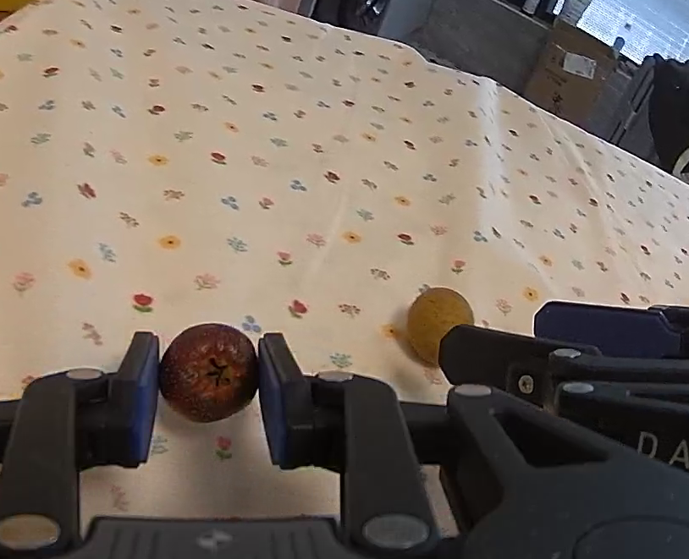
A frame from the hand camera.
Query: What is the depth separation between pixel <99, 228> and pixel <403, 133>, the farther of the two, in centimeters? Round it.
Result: 15
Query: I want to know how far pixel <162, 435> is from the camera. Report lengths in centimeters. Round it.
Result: 17
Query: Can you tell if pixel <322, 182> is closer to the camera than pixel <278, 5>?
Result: yes
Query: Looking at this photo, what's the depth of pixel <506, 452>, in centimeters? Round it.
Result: 8
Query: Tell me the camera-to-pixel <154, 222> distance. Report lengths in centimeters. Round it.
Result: 23
